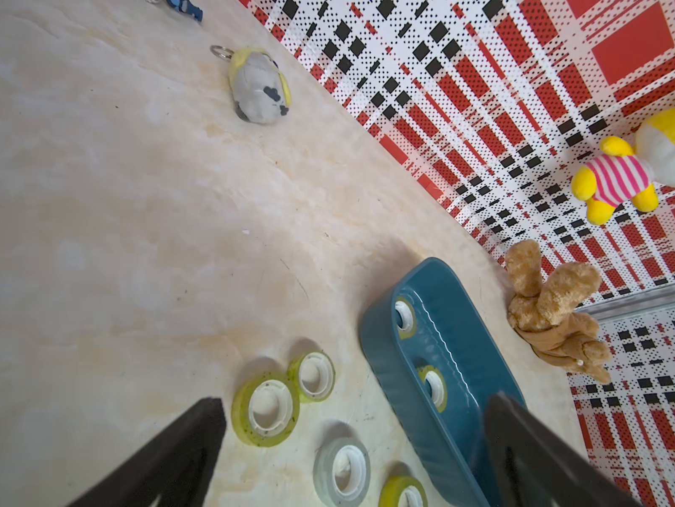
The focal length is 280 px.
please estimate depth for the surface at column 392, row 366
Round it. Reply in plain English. Seen from the camera, the surface at column 392, row 366 lies at a depth of 28 centimeters.
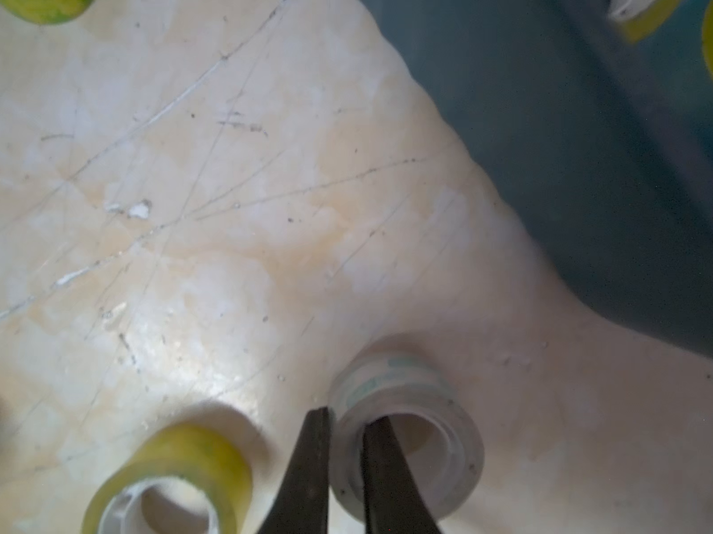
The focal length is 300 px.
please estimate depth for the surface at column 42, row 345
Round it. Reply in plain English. Seen from the camera, the surface at column 42, row 345 lies at a depth of 10 centimeters.
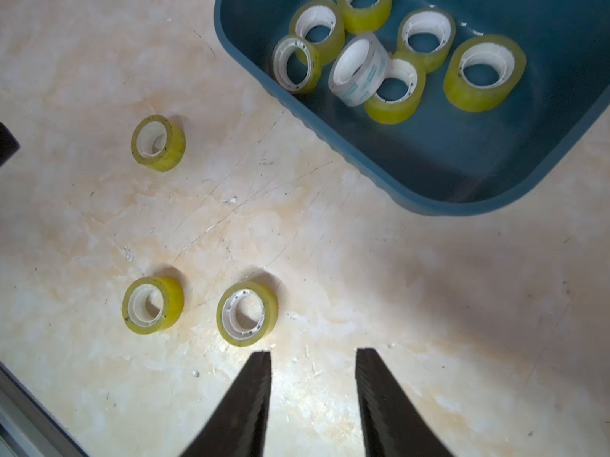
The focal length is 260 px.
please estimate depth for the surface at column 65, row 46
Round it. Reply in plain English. Seen from the camera, the surface at column 65, row 46 lies at a depth of 33 centimeters.
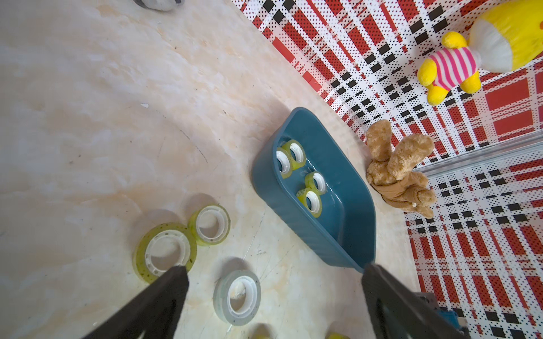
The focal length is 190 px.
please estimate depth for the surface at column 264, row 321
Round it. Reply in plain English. Seen from the camera, the surface at column 264, row 321 lies at a depth of 22 centimeters.
